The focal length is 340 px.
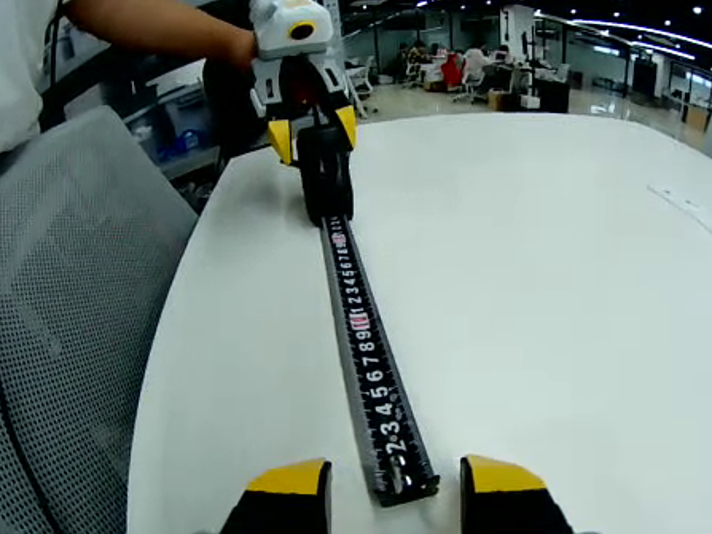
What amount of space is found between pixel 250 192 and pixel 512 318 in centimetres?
36.5

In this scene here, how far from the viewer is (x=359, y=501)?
0.118 m

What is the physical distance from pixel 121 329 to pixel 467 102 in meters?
5.279

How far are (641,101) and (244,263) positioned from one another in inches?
274.12

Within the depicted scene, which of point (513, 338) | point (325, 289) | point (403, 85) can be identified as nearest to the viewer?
point (513, 338)

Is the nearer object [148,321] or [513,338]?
[513,338]

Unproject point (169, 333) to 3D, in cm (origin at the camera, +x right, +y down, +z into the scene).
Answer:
(-14.3, 4.6, 22.6)

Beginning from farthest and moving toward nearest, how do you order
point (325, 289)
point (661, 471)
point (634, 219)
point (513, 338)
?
point (634, 219), point (325, 289), point (513, 338), point (661, 471)

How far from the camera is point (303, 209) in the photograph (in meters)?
0.353

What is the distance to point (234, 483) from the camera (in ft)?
0.428

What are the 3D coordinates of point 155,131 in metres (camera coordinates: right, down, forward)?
(-0.805, -0.550, 1.091)

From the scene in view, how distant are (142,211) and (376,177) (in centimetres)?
27.2

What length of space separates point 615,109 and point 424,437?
5.924 m

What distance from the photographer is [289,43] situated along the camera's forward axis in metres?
0.284

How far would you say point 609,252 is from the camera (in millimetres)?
225

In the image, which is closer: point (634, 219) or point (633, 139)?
point (634, 219)

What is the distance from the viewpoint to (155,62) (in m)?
1.951

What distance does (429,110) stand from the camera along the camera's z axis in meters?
4.076

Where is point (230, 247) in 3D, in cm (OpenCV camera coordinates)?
(-12.3, -2.0, 31.4)

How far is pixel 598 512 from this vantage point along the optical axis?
86mm

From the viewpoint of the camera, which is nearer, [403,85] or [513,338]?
[513,338]

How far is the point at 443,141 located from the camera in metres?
0.503

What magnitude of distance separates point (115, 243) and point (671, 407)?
0.434 m
